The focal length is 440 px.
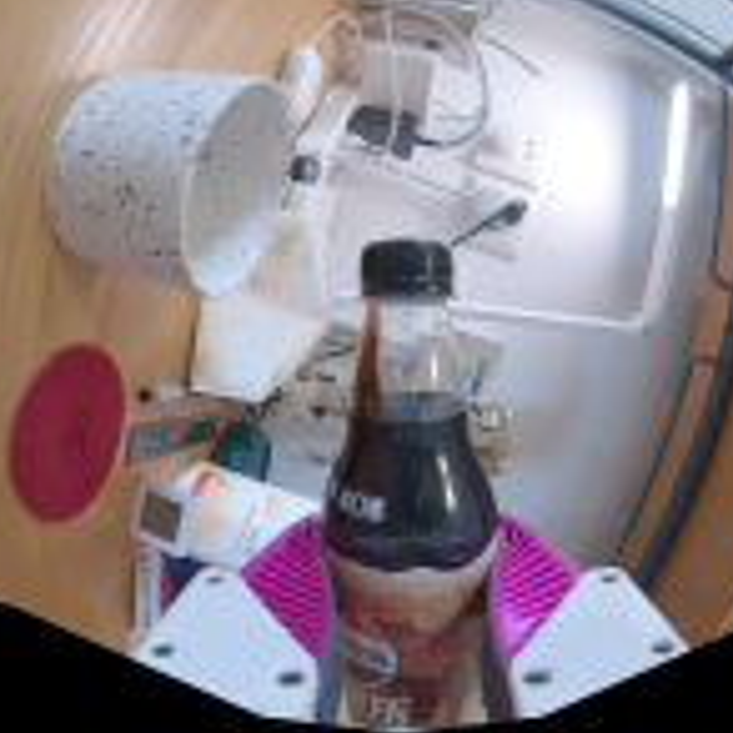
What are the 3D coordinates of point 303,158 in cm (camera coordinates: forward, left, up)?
(32.0, 5.3, 16.4)

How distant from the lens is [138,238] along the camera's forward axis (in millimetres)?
116

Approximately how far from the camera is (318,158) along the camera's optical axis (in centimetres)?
32.9

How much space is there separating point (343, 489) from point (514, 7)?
2.163 feet

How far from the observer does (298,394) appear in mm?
391

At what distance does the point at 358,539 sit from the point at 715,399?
0.467m

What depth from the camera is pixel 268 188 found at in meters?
0.177

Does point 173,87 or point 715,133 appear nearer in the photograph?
point 173,87

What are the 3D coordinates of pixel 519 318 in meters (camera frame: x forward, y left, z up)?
(0.490, -0.178, 0.055)

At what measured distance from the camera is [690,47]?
1.218 ft

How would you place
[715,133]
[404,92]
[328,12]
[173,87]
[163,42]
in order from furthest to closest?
[715,133]
[404,92]
[328,12]
[163,42]
[173,87]

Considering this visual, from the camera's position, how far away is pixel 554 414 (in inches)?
20.28

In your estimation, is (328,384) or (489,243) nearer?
(328,384)

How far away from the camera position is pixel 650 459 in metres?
0.511

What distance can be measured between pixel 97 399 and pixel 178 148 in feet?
0.456

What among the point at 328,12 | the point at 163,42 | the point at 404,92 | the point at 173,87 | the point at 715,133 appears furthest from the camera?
the point at 715,133

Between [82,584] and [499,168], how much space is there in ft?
1.843

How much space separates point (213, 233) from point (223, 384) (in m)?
0.123

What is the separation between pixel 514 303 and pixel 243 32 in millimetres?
413

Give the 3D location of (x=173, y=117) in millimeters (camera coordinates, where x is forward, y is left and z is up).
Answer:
(101, 57, 69)

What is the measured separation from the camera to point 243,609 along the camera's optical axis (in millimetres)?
85

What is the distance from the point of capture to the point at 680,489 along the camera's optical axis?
391 mm

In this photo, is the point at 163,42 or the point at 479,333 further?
the point at 479,333
